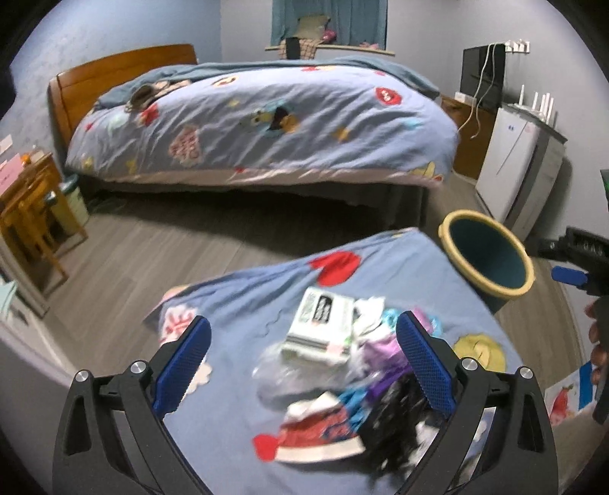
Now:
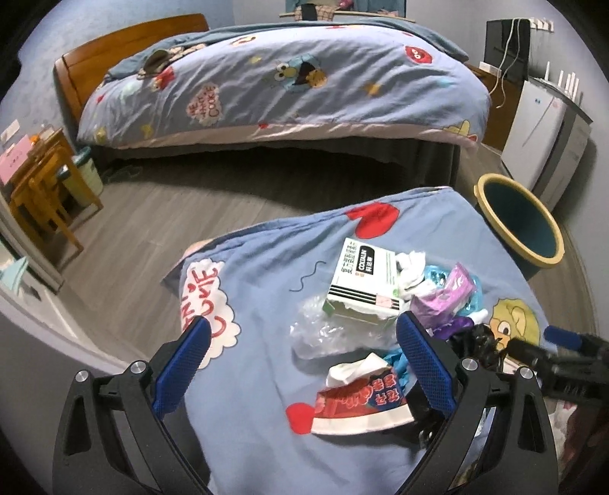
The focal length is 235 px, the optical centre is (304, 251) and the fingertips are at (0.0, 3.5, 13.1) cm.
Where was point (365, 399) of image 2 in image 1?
[320, 432]
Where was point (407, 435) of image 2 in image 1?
[364, 463]
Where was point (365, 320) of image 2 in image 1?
[317, 365]
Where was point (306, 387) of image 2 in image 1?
[270, 421]
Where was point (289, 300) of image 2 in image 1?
[255, 345]
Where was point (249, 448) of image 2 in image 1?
[221, 472]
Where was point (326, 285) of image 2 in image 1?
[288, 331]
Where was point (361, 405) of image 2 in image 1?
[317, 437]
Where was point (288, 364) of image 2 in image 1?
[254, 401]
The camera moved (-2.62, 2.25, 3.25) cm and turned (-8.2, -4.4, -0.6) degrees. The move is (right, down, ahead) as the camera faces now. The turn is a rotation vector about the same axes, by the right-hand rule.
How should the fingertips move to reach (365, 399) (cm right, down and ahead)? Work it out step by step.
In image 1: (320, 432)
Lens distortion: too large to triangulate
Depth by eye ≈ 18.1 cm
Right of the camera ≈ 5.6 cm
Down from the camera ≈ 13.7 cm
Offset = (right, down, depth) − fingertips = (5.6, 13.7, 18.1) − (0.0, 3.5, 13.1) = (5.6, 10.2, 5.0) cm
Between the fingers? no
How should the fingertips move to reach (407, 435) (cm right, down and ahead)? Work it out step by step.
In image 1: (364, 463)
Lens distortion: too large to triangulate
Depth by eye ≈ 17.2 cm
Right of the camera ≈ 10.7 cm
Down from the camera ≈ 19.3 cm
Offset = (right, down, depth) − fingertips = (10.7, 19.3, 17.2) − (0.0, 3.5, 13.1) = (10.7, 15.8, 4.1) cm
Between the fingers? no
